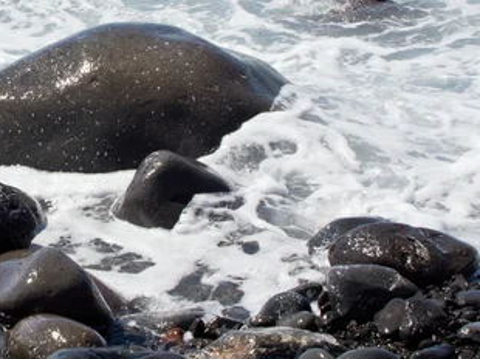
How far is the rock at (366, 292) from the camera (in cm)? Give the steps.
Endpoints: (324, 289), (418, 289)
True size ≈ 32.3 cm
Size in pixels = 418 − 324 = 94 px
Focal length ≈ 2330 px
Depth = focal length × true size / size in pixels = 2330 × 32.3 / 94 = 800.6 cm
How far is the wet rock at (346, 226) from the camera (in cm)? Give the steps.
Endpoints: (309, 251), (379, 217)
True size ≈ 31.1 cm
Size in pixels = √((379 − 309)² + (251 − 217)²) = 78 px
Depth = focal length × true size / size in pixels = 2330 × 31.1 / 78 = 929.0 cm
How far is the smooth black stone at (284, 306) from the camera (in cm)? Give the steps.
Endpoints: (250, 323), (307, 300)
True size ≈ 21.6 cm
Size in pixels = √((307 − 250)² + (323 − 300)²) = 61 px
Depth = focal length × true size / size in pixels = 2330 × 21.6 / 61 = 825.0 cm
